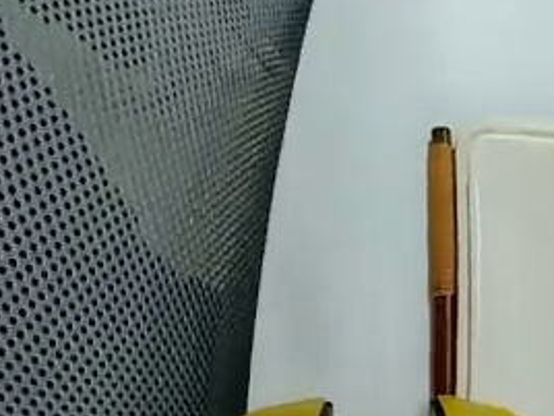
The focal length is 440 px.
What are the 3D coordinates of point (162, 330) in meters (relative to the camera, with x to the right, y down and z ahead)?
(-0.040, 0.040, 0.139)

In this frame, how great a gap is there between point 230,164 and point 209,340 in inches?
2.67

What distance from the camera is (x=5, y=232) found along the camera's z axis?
0.096 m

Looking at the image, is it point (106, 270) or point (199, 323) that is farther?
point (199, 323)

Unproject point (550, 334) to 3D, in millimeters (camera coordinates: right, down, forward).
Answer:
(89, 43, 120)

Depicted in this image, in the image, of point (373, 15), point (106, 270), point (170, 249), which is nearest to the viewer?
point (106, 270)

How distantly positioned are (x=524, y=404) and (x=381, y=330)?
54 mm

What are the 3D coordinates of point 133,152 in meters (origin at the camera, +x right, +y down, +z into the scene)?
(-0.046, -0.017, 0.133)

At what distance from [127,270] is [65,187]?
0.033m

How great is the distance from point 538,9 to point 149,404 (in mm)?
245

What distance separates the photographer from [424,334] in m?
0.132

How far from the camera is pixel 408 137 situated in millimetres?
162

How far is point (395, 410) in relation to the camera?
125 millimetres

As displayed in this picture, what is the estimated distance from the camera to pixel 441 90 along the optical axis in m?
0.168

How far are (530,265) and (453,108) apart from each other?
7.1 cm

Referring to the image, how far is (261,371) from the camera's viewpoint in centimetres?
14.0

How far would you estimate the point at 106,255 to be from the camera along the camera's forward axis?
0.408 feet

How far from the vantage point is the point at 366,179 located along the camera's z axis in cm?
15.9

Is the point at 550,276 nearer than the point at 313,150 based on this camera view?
Yes

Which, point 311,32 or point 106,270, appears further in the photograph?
point 311,32

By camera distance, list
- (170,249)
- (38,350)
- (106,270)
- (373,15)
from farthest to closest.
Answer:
(373,15) → (170,249) → (106,270) → (38,350)

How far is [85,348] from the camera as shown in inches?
4.55

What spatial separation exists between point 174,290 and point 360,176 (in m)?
0.079
